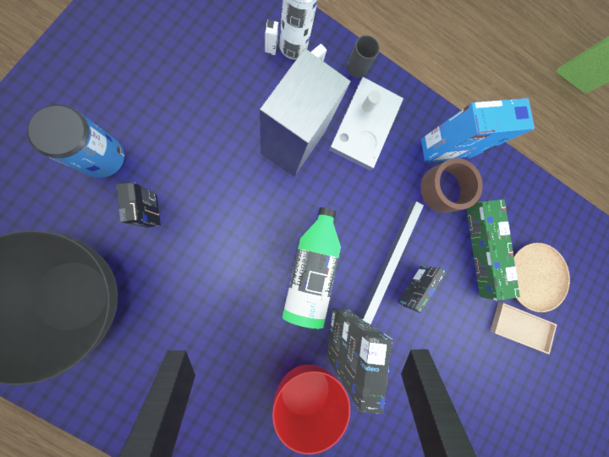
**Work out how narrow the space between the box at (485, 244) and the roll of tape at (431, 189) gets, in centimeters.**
1.0 centimeters

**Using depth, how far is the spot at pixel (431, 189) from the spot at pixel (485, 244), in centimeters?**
14.4 centimeters

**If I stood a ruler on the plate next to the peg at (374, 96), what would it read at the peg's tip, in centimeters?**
3.5 centimeters

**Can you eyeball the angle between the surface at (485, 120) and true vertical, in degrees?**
90 degrees

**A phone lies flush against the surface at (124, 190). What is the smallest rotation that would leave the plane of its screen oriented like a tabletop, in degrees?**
0 degrees

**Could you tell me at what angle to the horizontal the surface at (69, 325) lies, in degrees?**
1 degree

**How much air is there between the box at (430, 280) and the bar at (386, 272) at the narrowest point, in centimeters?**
3.9 centimeters

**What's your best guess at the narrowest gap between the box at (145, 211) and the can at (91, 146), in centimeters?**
5.7 centimeters

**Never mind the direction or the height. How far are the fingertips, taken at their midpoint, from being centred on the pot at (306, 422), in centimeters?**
20.5 centimeters

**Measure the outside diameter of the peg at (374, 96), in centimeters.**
2.4 centimeters

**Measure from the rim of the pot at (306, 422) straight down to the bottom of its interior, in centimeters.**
7.0 centimeters

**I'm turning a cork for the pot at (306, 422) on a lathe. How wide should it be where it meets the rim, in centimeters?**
11.4 centimeters

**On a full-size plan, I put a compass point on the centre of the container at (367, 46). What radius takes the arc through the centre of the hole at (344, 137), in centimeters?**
15.4 centimeters

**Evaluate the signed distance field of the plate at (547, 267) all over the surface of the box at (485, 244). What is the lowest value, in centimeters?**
1.1 centimeters

